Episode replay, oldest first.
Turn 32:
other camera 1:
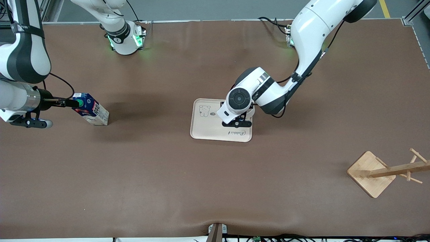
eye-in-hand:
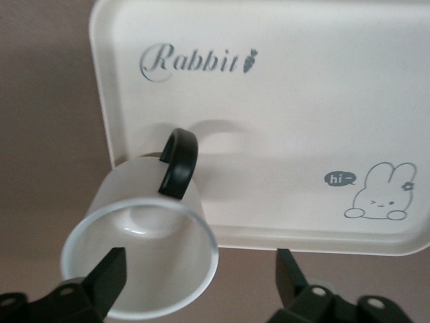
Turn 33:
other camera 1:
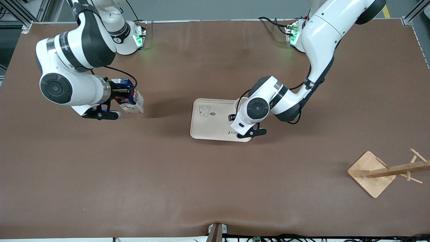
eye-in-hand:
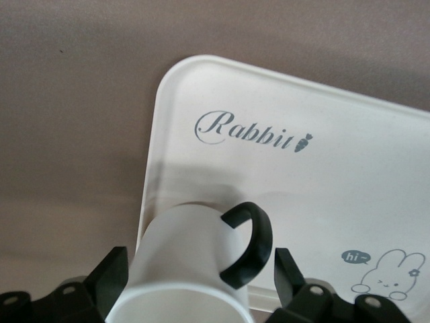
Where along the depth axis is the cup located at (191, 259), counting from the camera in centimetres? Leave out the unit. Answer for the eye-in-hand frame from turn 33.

16.1

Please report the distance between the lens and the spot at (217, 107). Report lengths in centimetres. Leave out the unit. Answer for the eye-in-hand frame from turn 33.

18.9

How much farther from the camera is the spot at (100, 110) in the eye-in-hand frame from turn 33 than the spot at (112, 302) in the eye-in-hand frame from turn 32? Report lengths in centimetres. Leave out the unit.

6.4

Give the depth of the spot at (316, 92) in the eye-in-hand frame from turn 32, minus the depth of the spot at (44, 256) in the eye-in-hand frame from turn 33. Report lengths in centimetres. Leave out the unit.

-5.9

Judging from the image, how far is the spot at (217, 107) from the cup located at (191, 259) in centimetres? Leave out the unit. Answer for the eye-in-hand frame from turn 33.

10.5

